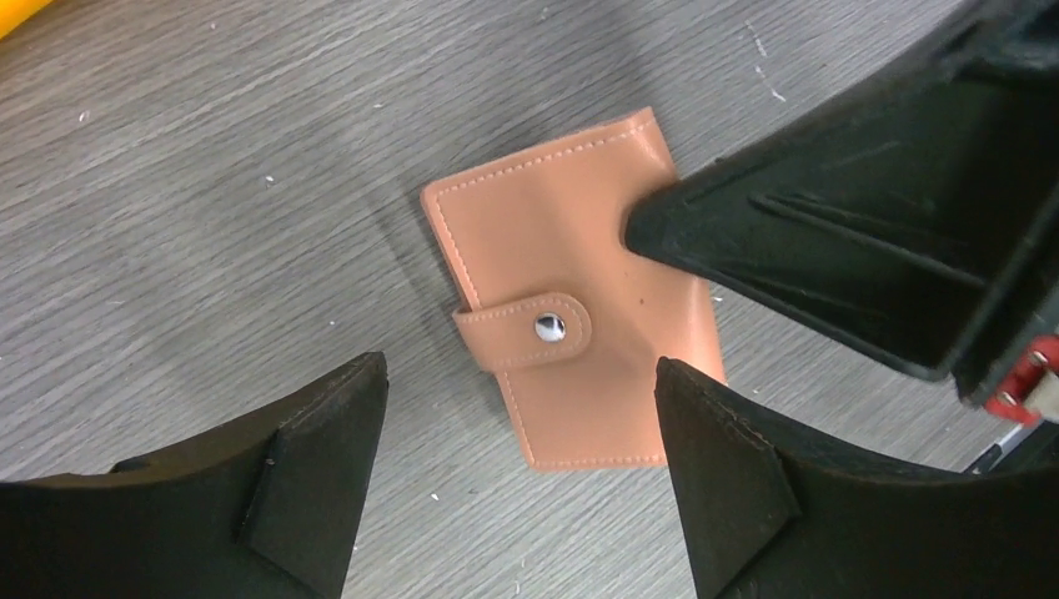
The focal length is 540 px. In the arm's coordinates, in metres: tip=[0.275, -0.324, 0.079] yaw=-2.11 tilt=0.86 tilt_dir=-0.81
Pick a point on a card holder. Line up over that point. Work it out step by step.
Card holder: at (578, 311)
Going straight down, the gripper lands at: (494, 353)
Error right in the picture ≈ 0.020 m
Error up in the picture ≈ 0.015 m
Picture right, in the arm's axes = (cos(yaw), sin(yaw)) = (cos(-2.11), sin(-2.11)) = (-0.513, -0.858)
Picture up, in the arm's axes = (-sin(yaw), cos(yaw)) = (0.858, -0.513)
Move = error right × picture right + error up × picture up = 0.020 × (-0.513, -0.858) + 0.015 × (0.858, -0.513) = (0.003, -0.025) m
Goal = tip + move = (0.275, -0.324) + (0.003, -0.025) = (0.278, -0.349) m
Distance to move = √(0.003² + (-0.025)²) = 0.025 m
Lined up to begin with (within 0.02 m)? 0.025 ≥ 0.02, so no
